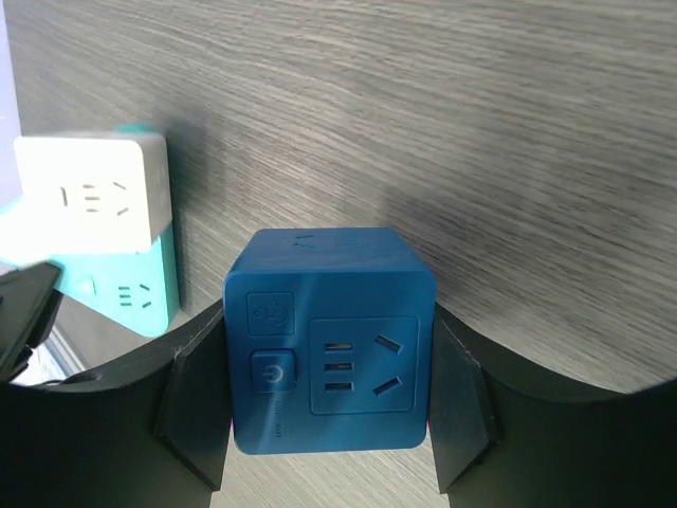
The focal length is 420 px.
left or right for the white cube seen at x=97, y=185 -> left
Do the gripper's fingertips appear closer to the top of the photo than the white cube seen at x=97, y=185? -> no
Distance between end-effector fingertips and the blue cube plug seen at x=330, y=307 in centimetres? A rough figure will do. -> roughly 4 centimeters
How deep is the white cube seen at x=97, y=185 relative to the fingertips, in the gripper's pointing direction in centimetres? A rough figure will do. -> roughly 9 centimeters
